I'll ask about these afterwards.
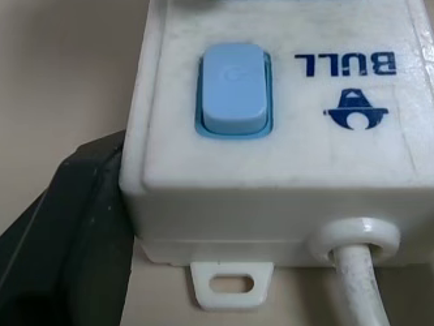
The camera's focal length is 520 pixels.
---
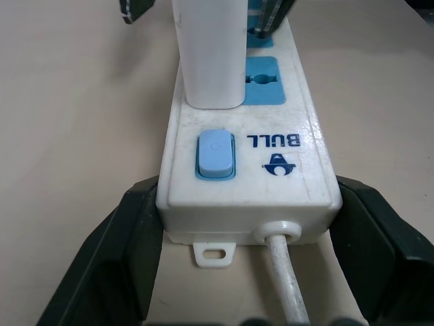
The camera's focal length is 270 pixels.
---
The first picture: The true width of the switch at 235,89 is 1.2 centimetres.
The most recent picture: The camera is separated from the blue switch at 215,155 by 8.6 centimetres.
